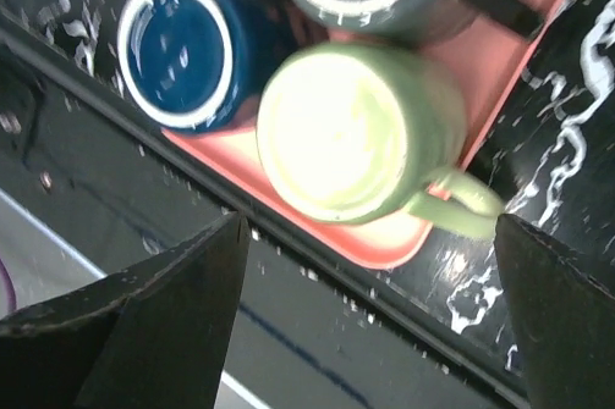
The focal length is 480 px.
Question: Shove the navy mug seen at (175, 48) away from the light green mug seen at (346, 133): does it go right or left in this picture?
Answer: Left

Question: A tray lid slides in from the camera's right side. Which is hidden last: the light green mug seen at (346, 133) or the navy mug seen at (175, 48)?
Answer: The navy mug

